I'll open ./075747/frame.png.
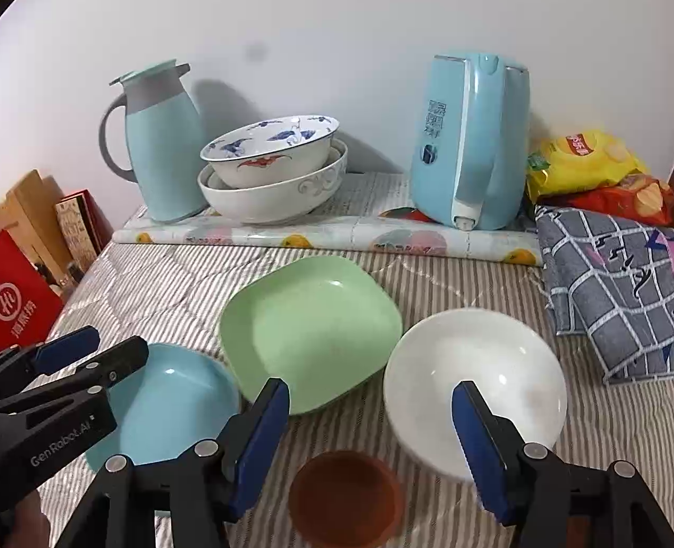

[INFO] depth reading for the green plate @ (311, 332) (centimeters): 29.3
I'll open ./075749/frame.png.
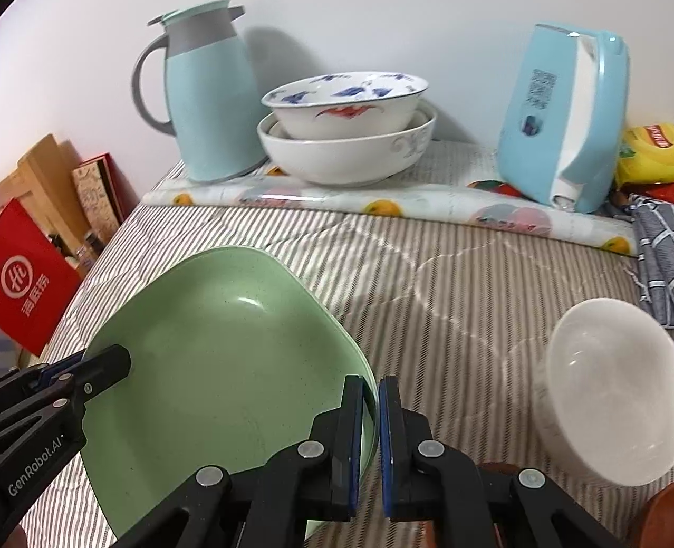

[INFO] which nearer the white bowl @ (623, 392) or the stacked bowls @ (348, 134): white bowl
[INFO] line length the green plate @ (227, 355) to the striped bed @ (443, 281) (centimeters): 17.9
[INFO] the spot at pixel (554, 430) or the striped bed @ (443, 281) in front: spot at pixel (554, 430)
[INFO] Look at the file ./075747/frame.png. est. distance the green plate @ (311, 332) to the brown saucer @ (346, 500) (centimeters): 15.4
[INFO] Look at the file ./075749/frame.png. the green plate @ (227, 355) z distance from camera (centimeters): 16.1
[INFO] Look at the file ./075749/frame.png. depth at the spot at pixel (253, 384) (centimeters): 15.0
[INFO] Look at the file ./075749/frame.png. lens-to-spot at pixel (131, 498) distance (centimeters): 11.0
